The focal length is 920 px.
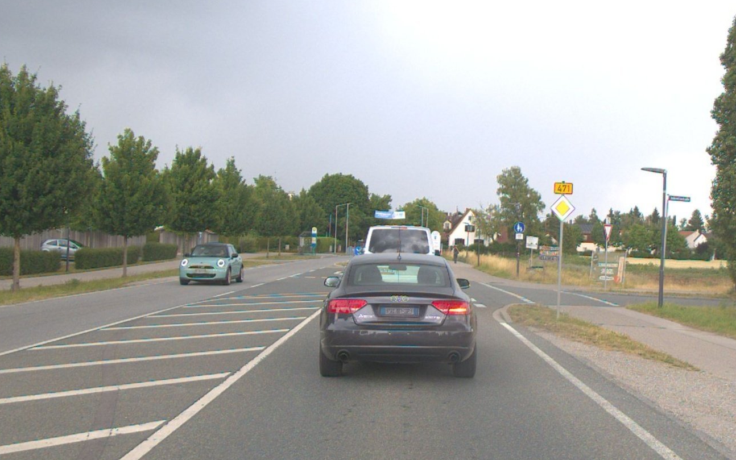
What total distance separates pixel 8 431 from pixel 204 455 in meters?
1.89

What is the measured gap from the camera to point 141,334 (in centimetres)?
1567

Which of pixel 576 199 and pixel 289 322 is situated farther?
pixel 576 199

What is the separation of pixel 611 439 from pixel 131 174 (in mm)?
39902

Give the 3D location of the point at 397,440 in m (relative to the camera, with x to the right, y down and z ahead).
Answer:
(0.23, 1.58, 7.20)

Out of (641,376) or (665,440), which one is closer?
(665,440)

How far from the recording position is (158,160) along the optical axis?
4594cm

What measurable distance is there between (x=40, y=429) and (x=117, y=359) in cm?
447

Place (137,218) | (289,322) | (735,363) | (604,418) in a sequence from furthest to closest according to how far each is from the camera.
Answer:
(137,218)
(289,322)
(735,363)
(604,418)

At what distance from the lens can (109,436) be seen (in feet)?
24.2

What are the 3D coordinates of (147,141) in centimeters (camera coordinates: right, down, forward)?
(-1076, -413, 4578)

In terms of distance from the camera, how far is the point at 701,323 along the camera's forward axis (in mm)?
21801

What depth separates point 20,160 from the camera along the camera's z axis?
31557 millimetres

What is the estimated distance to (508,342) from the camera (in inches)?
577

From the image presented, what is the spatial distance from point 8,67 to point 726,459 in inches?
1232

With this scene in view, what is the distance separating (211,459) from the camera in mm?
6690

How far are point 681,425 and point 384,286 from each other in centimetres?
338

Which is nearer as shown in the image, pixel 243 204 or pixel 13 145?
pixel 13 145

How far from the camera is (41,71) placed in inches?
1306

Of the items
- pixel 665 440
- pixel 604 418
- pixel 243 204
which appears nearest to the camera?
pixel 665 440

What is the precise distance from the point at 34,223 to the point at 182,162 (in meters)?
24.6

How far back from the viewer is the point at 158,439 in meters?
7.27

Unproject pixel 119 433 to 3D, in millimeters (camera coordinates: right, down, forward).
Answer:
(-1988, 1560, 7491)
